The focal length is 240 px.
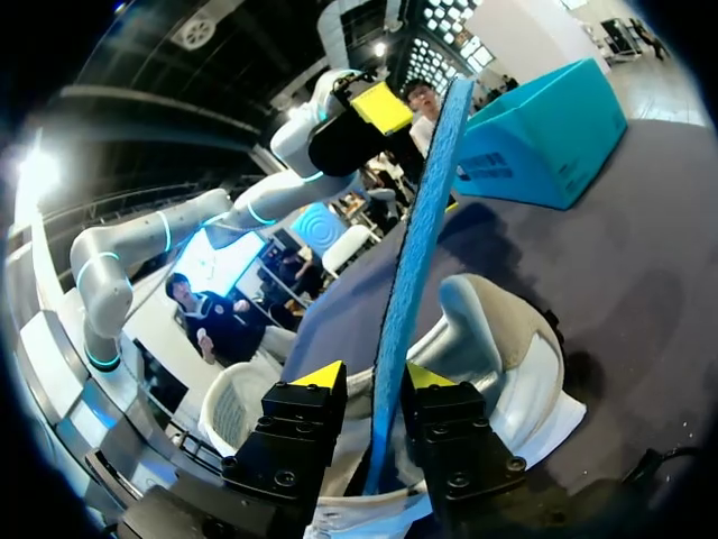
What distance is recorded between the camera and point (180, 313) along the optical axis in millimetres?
2236

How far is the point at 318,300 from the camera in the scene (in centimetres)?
87.8

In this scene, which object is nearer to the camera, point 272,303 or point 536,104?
point 536,104

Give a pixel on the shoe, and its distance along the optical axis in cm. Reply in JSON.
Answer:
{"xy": [493, 336], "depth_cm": 8.4}

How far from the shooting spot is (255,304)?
2.79 meters

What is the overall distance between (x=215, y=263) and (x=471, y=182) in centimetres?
213.6

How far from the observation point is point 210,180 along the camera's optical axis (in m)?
4.64

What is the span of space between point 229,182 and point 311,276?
4138 millimetres

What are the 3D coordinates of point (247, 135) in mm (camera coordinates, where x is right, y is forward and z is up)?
(-3272, 4626, 3611)

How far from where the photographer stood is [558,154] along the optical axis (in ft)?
0.61

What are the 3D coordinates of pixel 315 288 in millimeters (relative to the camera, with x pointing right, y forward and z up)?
(-985, 3855, -198)

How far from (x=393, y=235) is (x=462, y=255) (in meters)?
0.43

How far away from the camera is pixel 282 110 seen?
4.71 m

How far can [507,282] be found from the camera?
23.0 centimetres

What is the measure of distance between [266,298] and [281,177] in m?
3.32

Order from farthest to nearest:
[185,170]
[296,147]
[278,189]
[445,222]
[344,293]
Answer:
[185,170] → [344,293] → [445,222] → [278,189] → [296,147]

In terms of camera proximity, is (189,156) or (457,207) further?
(189,156)

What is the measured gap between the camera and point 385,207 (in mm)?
3506

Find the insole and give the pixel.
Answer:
[421,225]
